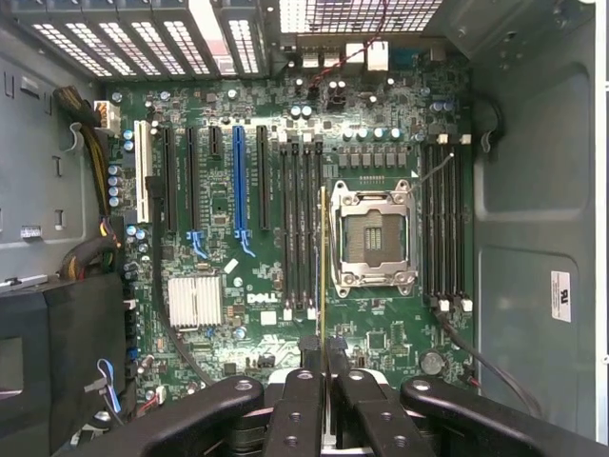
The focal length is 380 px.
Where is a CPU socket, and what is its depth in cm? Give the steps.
Position in the image: (373, 223)
Opposite edges: (371, 190), (374, 286)
Apparent size = √((374 - 371)² + (286 - 190)²) = 96 px
True size ≈ 8.4 cm
Depth = focal length × true size / apparent size = 380 × 8.4 / 96 = 33.2 cm
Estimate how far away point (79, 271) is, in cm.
26.1
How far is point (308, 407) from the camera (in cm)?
8.9
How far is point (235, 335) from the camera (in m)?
0.334
